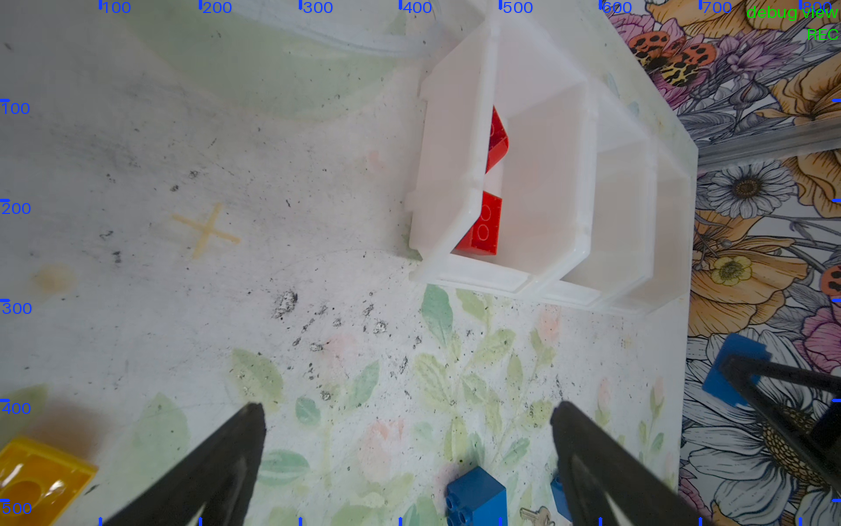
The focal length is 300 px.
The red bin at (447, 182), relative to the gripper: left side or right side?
Right.
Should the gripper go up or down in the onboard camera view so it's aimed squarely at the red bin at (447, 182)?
Up.
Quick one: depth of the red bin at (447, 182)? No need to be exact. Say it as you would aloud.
One hundred ninety millimetres.
